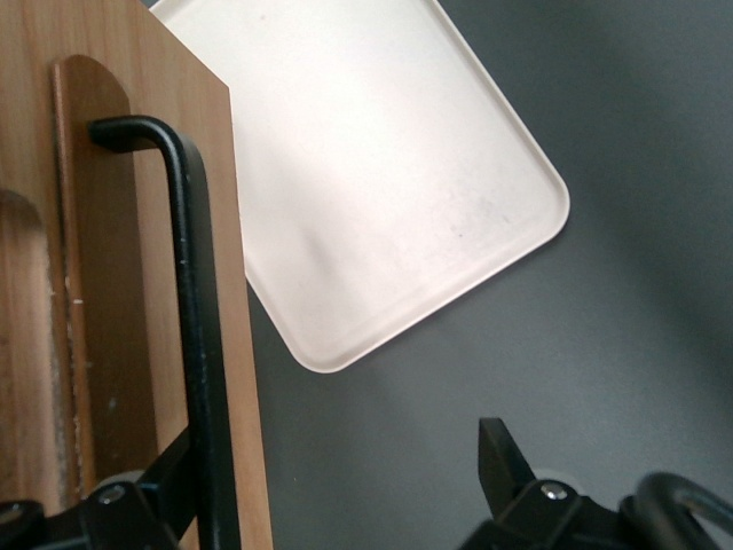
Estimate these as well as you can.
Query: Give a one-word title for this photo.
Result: Tray
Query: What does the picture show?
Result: A pale tray with rounded corners lies on a dark grey surface beside a wooden piece with a black bar handle, with black gripper parts at the bottom edge.
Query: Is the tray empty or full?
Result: Empty
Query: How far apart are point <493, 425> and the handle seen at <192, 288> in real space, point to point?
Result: about 9.8 cm
